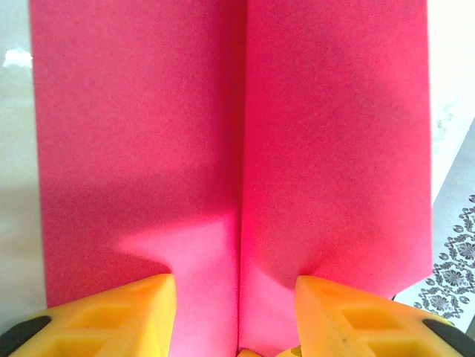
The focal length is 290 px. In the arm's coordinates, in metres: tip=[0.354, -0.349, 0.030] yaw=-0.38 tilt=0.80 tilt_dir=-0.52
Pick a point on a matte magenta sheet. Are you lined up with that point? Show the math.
Matte magenta sheet: pixel (139, 79)
Spot straight below the gripper: (211, 268)
Offset right in the image ≈ -0.014 m
Offset up in the image ≈ 0.064 m
Image right, in the arm's axes = (cos(yaw), sin(yaw)) = (cos(-0.38), sin(-0.38)) = (0.929, -0.371)
Image up, in the arm's axes = (-sin(yaw), cos(yaw)) = (0.371, 0.929)
Move = offset right × image right + offset up × image up = -0.014 × (0.929, -0.371) + 0.064 × (0.371, 0.929) = (0.011, 0.065) m
New position = tip + move = (0.354, -0.349) + (0.011, 0.065) = (0.365, -0.284) m
Distance to move = √(0.011² + 0.065²) = 0.066 m
Lined up (within 0.02 m)? 0.066 ≥ 0.02, so no
